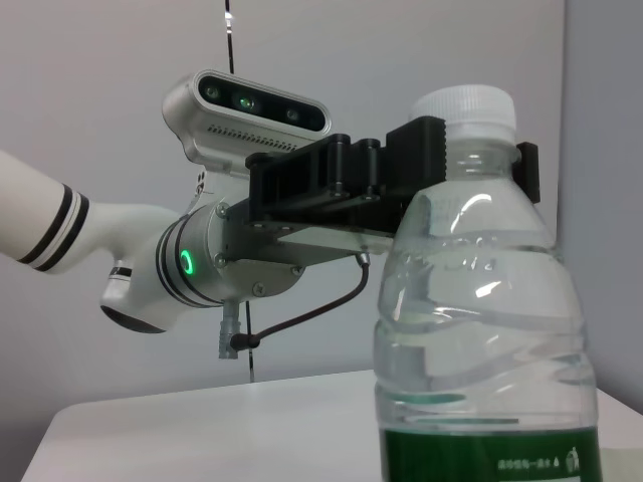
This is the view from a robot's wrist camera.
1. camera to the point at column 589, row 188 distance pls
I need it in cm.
71.2
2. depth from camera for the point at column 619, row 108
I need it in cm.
64.7
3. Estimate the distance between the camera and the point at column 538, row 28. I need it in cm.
72.2
